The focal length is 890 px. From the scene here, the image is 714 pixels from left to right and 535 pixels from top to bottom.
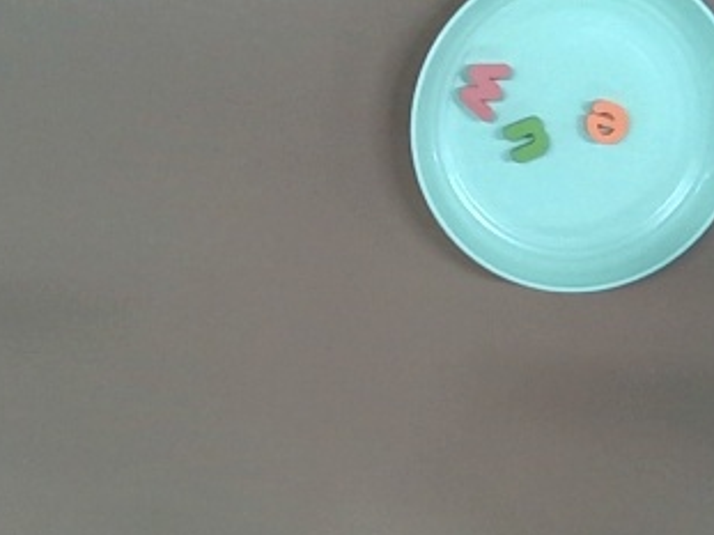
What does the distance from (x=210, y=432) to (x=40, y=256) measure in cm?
15.9

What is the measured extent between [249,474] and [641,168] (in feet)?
1.09

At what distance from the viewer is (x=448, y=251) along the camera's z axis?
1.847 ft

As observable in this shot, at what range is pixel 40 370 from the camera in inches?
23.98

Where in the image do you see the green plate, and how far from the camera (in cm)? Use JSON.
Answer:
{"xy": [676, 212], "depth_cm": 52.9}

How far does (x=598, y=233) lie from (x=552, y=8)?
140mm

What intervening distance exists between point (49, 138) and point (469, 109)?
0.26 m

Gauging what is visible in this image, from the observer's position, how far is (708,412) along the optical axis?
579 millimetres

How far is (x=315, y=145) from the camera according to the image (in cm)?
55.0

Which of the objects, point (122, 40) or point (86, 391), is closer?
point (122, 40)

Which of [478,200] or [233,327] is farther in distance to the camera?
[233,327]

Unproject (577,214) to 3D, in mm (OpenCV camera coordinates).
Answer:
(138, -33, 544)

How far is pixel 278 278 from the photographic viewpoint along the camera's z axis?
1.893 ft

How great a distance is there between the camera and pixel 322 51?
534 mm

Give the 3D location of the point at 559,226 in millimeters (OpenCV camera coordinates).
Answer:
(127, -26, 546)

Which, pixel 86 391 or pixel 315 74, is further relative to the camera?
pixel 86 391

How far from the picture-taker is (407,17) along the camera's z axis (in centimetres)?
52.4

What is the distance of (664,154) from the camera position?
52.9 cm
